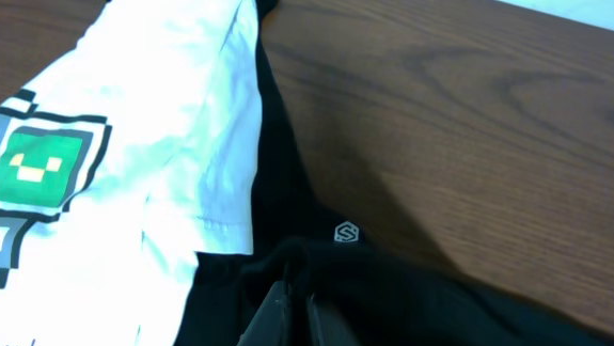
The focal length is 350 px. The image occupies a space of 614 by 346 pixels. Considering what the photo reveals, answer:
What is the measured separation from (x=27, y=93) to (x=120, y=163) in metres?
0.11

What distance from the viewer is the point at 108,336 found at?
0.21 meters

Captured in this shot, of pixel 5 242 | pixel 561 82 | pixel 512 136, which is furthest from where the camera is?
pixel 561 82

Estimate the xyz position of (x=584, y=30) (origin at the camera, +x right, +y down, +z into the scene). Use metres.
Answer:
(0.279, -0.144, 0.353)

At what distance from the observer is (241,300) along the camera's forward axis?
231mm

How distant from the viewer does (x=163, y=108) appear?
0.826ft

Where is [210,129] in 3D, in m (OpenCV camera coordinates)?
(-0.068, -0.031, 0.244)

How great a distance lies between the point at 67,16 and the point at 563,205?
1.505 ft

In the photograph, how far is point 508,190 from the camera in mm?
291

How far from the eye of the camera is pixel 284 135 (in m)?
0.28

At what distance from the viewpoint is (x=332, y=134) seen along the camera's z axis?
0.29 meters

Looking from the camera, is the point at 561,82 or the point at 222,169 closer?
the point at 222,169

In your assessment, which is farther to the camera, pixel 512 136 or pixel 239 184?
pixel 512 136

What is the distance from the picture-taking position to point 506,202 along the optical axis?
0.944 ft

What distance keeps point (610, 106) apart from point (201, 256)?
0.39 meters

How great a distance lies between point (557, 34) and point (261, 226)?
13.69 inches

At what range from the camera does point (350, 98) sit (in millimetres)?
304

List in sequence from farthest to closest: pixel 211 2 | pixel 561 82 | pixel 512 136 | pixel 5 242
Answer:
pixel 561 82 → pixel 512 136 → pixel 211 2 → pixel 5 242

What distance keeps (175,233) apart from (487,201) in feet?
0.79

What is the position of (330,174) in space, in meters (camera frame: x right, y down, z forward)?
(0.019, 0.001, 0.281)

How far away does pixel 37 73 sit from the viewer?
28.2 centimetres

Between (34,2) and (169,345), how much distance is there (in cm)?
31.8

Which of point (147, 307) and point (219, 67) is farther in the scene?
point (219, 67)
